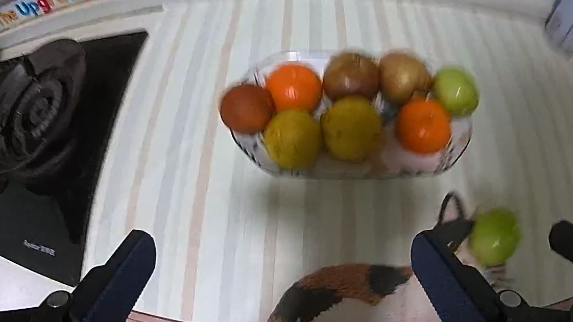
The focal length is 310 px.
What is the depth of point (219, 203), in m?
0.330
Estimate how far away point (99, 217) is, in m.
0.330
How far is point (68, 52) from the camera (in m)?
0.407
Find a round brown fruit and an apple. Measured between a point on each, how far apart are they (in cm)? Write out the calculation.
Round brown fruit: at (246, 105), depth ≈ 30.2 cm
Apple: at (453, 87), depth ≈ 29.5 cm
Gap across the image ≈ 21.8 cm
Depth gap = 30.2 - 29.5 = 0.7 cm
Total distance = sqrt(gap across the image^2 + depth gap^2) = sqrt(21.8^2 + 0.7^2) = 21.8 cm
